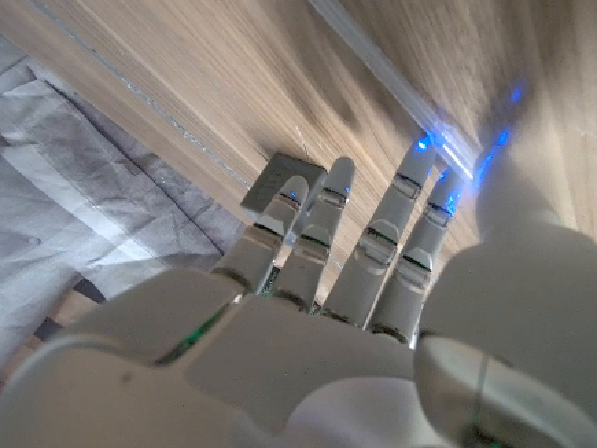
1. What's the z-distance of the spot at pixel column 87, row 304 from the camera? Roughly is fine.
0.60 m
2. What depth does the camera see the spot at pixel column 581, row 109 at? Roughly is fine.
0.09 m
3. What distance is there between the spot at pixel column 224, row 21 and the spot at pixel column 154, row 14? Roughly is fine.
0.07 m
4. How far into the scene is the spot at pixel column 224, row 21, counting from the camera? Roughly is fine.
0.18 m
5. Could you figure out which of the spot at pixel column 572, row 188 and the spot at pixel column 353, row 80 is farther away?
the spot at pixel column 353, row 80
